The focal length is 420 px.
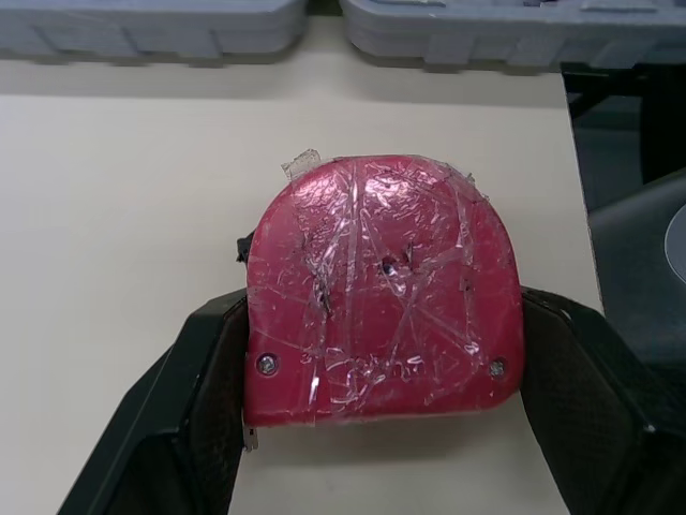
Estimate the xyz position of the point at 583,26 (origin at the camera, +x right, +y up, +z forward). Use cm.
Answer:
(6.6, 6.3, 11.3)

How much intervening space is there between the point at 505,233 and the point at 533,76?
73mm

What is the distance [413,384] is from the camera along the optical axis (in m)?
0.079

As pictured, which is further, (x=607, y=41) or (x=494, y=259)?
(x=607, y=41)

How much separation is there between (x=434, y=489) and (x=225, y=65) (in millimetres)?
130

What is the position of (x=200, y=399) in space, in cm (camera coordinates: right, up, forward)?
(-2.1, -2.1, 6.3)

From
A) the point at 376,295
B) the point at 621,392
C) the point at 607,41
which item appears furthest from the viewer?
the point at 607,41

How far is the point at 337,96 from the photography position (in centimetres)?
12.8

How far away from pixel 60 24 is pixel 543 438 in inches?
6.24

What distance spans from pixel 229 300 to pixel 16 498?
2.59 inches

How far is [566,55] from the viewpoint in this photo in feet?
0.408

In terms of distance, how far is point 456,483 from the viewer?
90mm

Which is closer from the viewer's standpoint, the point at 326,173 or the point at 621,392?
the point at 621,392

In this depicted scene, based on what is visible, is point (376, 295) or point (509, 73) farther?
point (509, 73)

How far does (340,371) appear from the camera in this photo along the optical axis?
0.079m

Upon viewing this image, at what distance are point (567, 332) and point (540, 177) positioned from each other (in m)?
0.064

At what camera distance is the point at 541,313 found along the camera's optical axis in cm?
8.1

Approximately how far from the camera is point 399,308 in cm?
8.2

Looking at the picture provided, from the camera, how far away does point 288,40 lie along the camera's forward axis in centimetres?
12.6

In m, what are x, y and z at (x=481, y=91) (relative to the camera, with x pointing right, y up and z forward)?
(0.043, 0.052, 0.129)

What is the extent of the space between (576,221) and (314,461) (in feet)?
0.309

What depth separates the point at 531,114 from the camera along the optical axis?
0.128 metres

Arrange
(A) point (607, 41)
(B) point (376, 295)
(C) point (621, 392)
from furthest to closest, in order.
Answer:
(A) point (607, 41)
(B) point (376, 295)
(C) point (621, 392)
